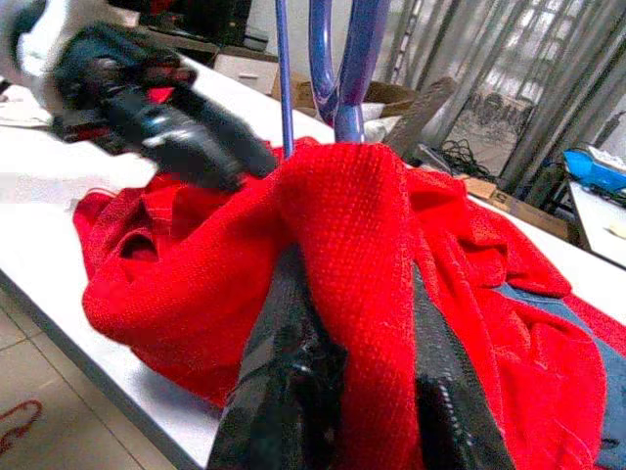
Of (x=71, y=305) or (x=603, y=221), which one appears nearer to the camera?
(x=71, y=305)

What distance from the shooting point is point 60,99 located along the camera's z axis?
0.191 meters

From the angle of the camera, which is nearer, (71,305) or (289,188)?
(289,188)

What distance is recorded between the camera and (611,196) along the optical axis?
4.068ft

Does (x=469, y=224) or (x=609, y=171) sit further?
(x=609, y=171)

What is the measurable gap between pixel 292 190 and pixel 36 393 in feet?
3.696

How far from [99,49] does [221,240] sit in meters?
0.149

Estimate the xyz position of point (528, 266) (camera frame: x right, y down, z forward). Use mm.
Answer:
(201, 32, 363)

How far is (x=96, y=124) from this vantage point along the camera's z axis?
0.185m

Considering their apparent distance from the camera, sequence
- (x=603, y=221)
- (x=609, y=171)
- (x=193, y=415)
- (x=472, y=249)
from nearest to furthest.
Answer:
1. (x=193, y=415)
2. (x=472, y=249)
3. (x=603, y=221)
4. (x=609, y=171)

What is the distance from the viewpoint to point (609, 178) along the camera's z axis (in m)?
1.285

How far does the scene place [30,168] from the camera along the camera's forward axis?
14.78 inches

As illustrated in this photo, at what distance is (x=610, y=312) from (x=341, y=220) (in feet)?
1.936

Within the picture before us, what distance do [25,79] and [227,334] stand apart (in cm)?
17.1

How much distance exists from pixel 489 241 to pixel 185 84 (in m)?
0.236

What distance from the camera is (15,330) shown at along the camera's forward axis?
3.356ft

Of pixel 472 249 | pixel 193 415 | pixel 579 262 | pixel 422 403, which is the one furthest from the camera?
pixel 579 262

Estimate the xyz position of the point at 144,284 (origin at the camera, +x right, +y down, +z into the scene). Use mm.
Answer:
(-45, 14, 104)

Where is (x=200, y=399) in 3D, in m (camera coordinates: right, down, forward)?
(-0.064, 0.094, 0.222)

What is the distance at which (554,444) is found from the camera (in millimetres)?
156

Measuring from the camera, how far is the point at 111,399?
0.719ft

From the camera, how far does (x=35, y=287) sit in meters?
0.256

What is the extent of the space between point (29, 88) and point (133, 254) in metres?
0.114
